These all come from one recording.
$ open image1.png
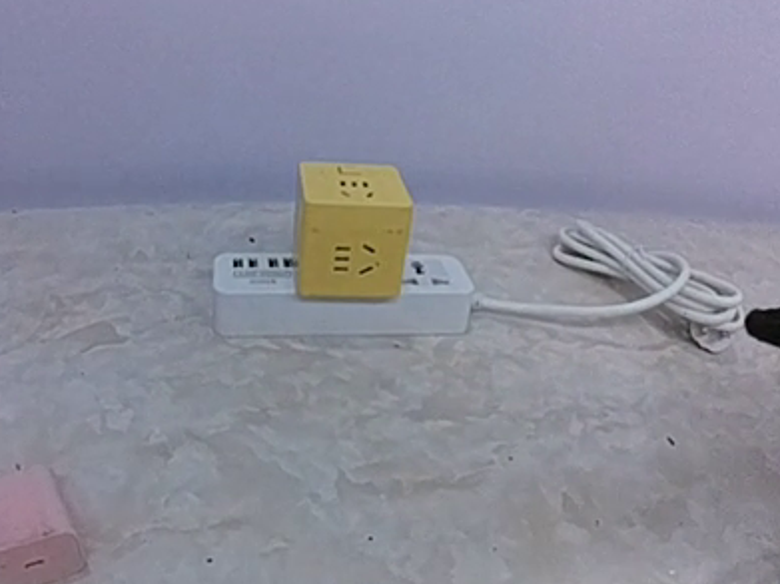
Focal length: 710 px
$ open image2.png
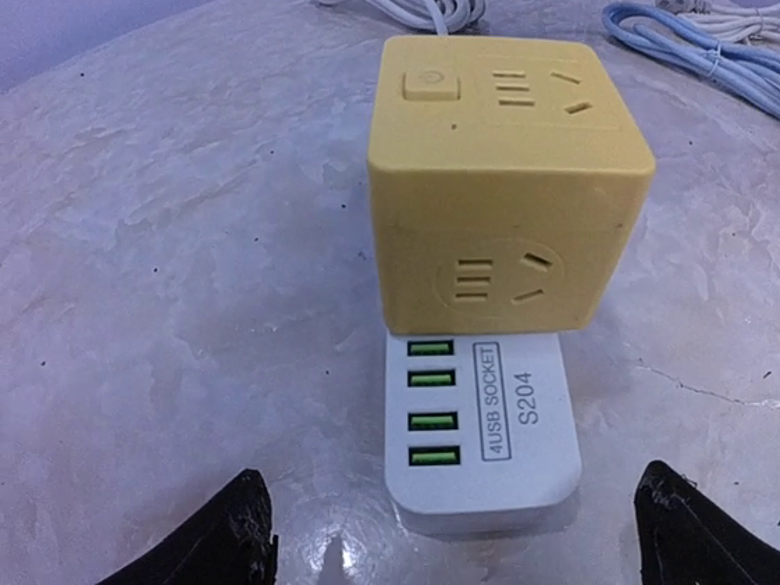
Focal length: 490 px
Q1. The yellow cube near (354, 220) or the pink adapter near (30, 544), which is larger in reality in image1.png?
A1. yellow cube

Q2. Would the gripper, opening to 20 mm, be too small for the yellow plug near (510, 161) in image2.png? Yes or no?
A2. yes

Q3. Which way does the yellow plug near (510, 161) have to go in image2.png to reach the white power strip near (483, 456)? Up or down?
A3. down

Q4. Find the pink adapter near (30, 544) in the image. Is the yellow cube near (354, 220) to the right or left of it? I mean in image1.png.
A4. right

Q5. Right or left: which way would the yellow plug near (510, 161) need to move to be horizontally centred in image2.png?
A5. left

